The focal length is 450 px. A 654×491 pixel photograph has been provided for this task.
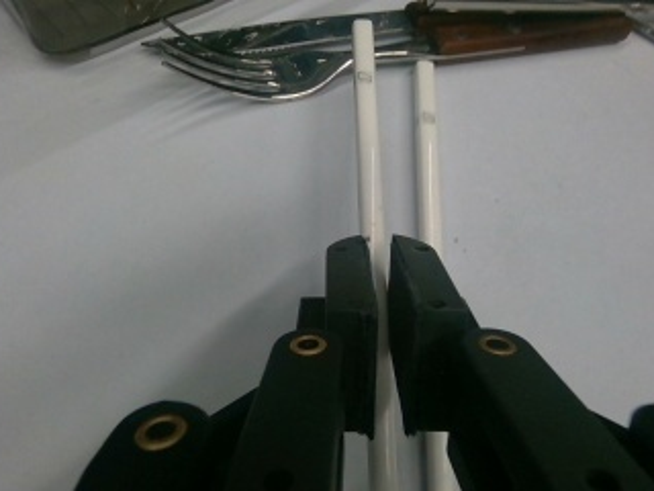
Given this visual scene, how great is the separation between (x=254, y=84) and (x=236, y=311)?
0.283 feet

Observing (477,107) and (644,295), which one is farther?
(477,107)

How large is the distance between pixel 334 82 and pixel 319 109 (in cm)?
1.5

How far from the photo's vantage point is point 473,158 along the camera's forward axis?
0.161 m

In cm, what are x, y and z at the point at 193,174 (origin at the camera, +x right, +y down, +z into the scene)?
(-4.4, -2.3, 14.6)

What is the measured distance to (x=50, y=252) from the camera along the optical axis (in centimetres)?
12.9

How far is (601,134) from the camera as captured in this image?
17.4cm

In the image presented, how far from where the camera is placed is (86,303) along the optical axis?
0.123 meters

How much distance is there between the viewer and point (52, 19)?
5.82 inches

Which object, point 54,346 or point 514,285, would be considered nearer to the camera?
point 54,346

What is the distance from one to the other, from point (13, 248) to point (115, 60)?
8.0cm

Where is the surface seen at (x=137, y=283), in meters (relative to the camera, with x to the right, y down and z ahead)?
(-0.054, 0.011, 0.127)

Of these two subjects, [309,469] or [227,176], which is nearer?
[309,469]

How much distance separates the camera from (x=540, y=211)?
15.3 cm

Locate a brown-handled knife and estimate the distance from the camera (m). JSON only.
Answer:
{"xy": [518, 31], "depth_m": 0.182}

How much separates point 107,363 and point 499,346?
98 millimetres

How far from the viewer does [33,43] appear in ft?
0.544

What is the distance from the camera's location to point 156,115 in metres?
0.156
